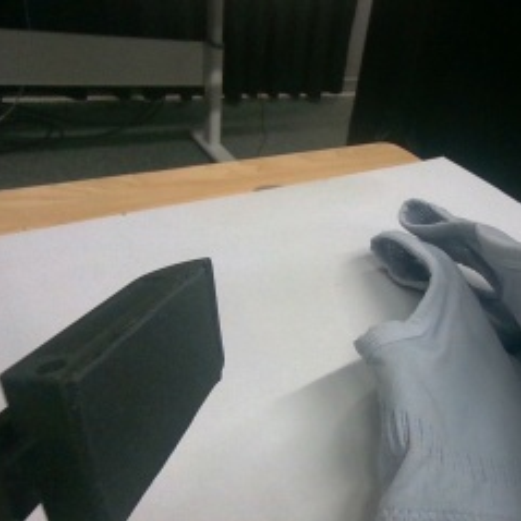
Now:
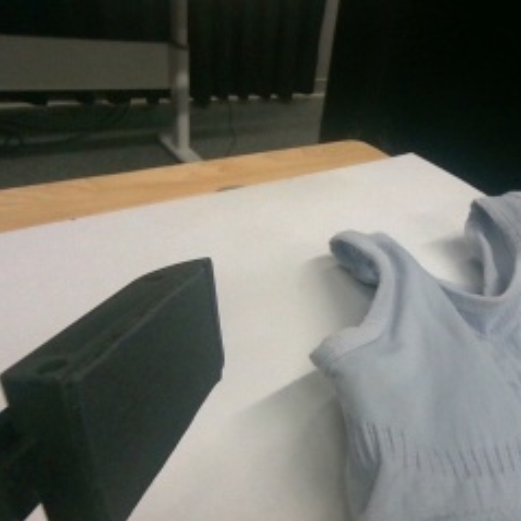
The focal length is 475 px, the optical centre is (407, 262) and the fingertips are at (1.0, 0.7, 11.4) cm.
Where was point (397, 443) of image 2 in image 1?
[426, 434]
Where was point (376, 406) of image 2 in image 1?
[410, 397]
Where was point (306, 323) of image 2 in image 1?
[345, 319]
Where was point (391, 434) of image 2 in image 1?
[421, 425]
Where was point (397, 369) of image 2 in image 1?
[434, 366]
